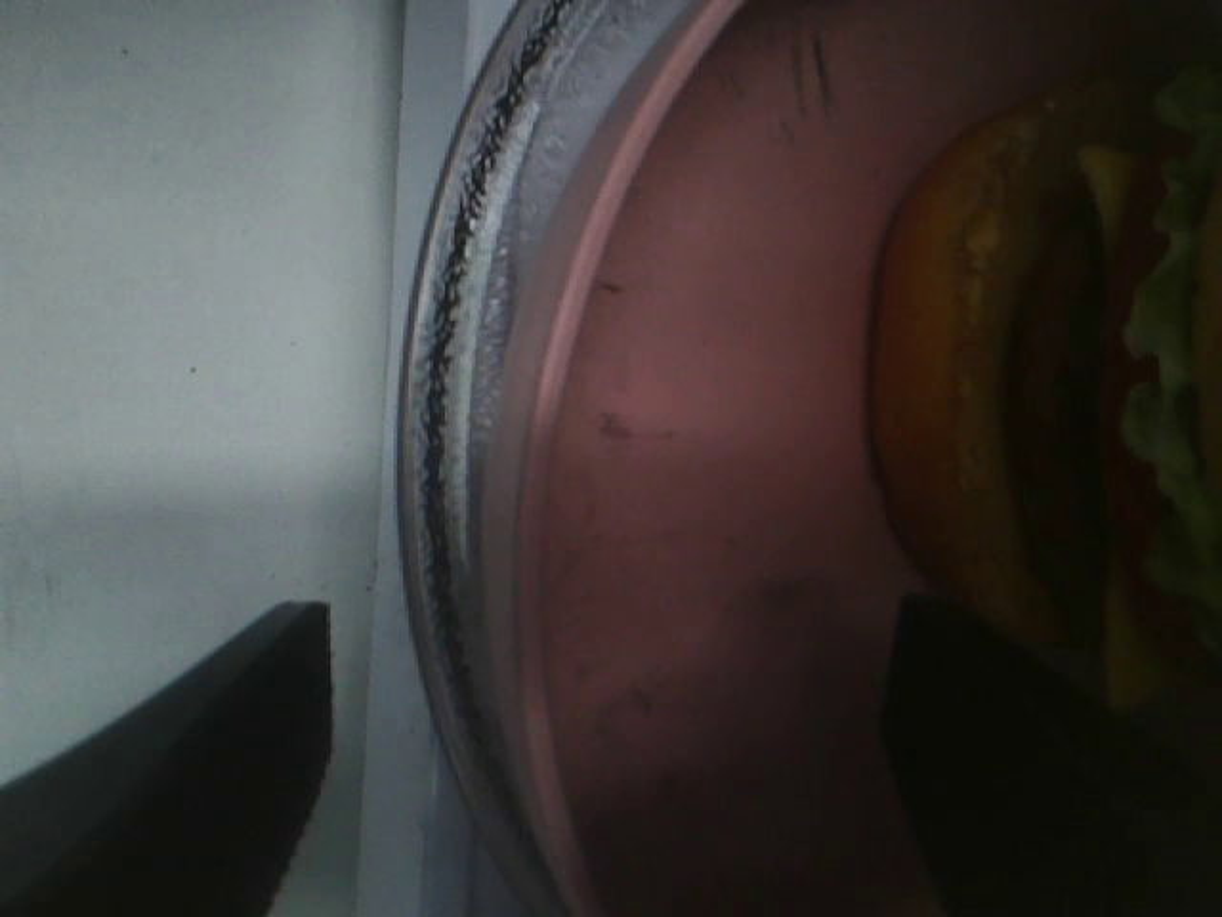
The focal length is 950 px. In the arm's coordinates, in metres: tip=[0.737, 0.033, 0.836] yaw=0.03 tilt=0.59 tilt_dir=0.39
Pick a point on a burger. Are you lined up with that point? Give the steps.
Burger: at (1045, 362)
Where the gripper would land: (380, 518)
Offset right in the image ≈ 0.085 m
Offset up in the image ≈ 0.035 m
Image right, in the arm's axes = (cos(yaw), sin(yaw)) = (cos(0.03), sin(0.03)) = (1.000, 0.030)
Image up, in the arm's axes = (-sin(yaw), cos(yaw)) = (-0.030, 1.000)
Move = offset right × image right + offset up × image up = 0.085 × (1.000, 0.030) + 0.035 × (-0.030, 1.000) = (0.084, 0.038) m
New position = tip + move = (0.737, 0.033) + (0.084, 0.038) = (0.821, 0.071) m
Distance to move = √(0.084² + 0.038²) = 0.092 m
Lined up (within 0.02 m)? 0.092 ≥ 0.02, so no
